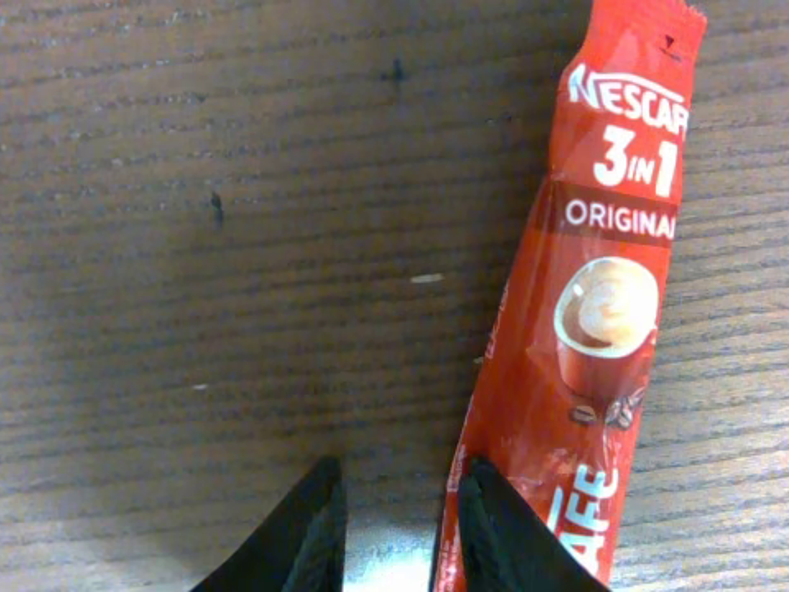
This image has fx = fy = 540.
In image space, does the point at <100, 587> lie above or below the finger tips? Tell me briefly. In the picture, the point at <100, 587> is below the finger tips.
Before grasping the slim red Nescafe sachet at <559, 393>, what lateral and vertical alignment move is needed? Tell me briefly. Roughly 2.7 centimeters right and 2.0 centimeters up.
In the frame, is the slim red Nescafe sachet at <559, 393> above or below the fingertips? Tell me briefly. The slim red Nescafe sachet at <559, 393> appears above the fingertips in the frame.
